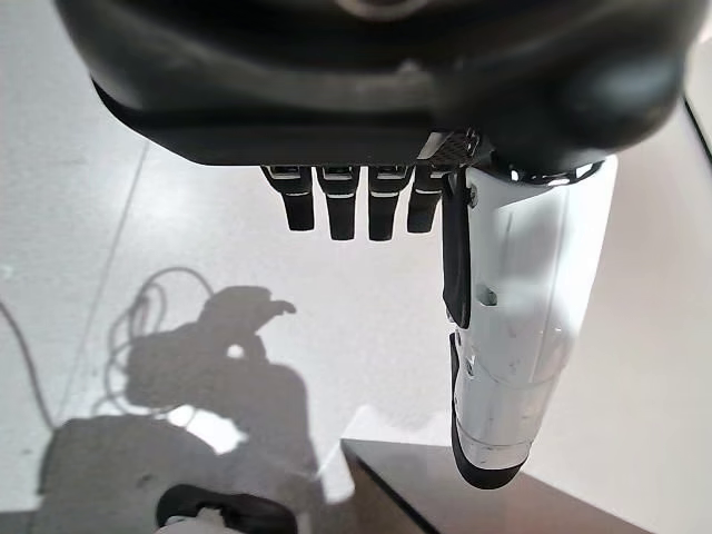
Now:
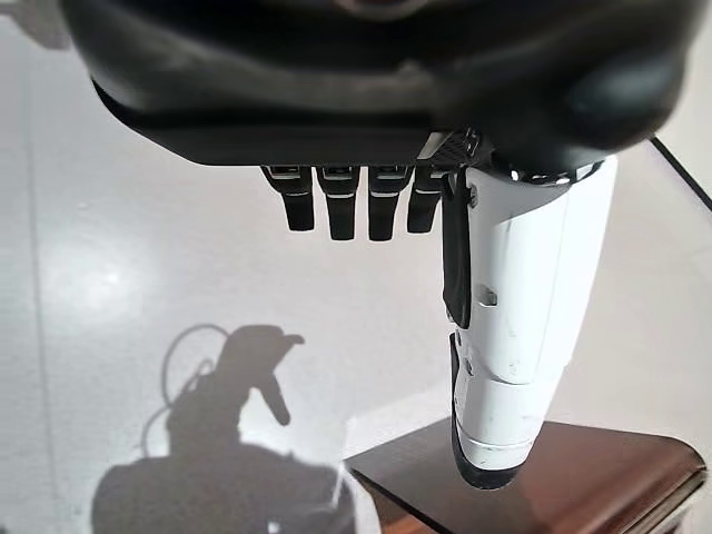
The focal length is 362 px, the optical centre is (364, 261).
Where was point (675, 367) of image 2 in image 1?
out of view
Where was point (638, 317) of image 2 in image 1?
[683, 438]
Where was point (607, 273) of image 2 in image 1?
[669, 379]
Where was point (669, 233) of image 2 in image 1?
out of view
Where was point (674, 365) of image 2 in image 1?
out of view
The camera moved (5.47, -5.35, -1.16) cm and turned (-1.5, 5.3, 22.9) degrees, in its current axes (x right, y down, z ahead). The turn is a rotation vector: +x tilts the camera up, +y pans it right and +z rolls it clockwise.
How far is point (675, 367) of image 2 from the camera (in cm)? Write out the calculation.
In image 1: out of view, so can't triangulate
Depth by eye: about 82.0 cm
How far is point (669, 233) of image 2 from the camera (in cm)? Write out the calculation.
In image 1: out of view, so can't triangulate
Depth by eye: about 96.0 cm
